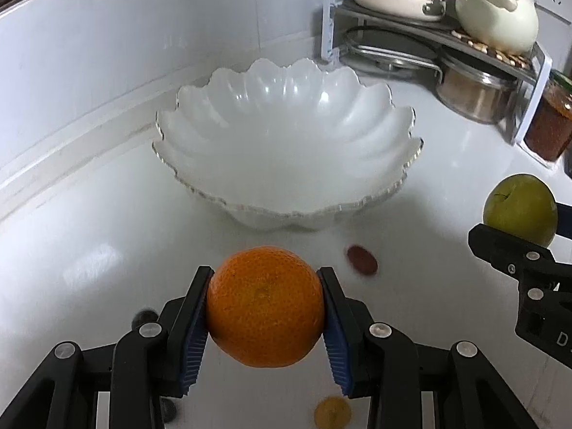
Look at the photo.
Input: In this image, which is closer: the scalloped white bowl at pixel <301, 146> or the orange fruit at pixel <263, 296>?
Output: The orange fruit
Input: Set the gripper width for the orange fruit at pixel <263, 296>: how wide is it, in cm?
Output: ~4 centimetres
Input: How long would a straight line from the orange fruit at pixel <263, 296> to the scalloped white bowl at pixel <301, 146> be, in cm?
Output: ~28 centimetres
